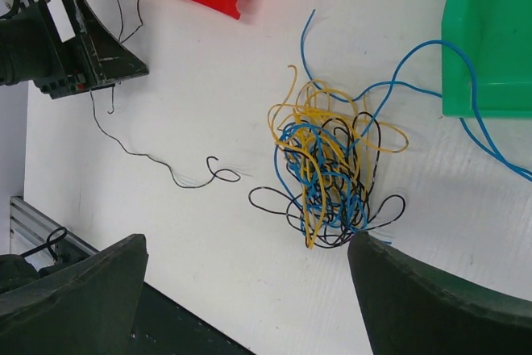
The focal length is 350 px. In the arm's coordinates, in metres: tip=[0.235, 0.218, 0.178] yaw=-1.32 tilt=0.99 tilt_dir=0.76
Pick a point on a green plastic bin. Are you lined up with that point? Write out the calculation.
Green plastic bin: pixel (524, 38)
Going straight down, the gripper lands at: (362, 209)
Gap right in the image ≈ 0.095 m
Gap up in the image ≈ 0.111 m
Image right, in the arm's axes = (cos(yaw), sin(yaw)) = (cos(-1.32), sin(-1.32)) = (0.248, -0.969)
Image up, in the arm's axes = (-sin(yaw), cos(yaw)) = (0.969, 0.248)
Move = gap right · image right + gap up · image up = 0.095 · (0.248, -0.969) + 0.111 · (0.969, 0.248) = (0.131, -0.065) m
Target = tip + move = (0.235, 0.218) + (0.131, -0.065) = (0.366, 0.153) m
Distance to move = √(0.131² + (-0.065)²) = 0.146 m
Lined up (within 0.02 m)? 0.146 ≥ 0.02, so no
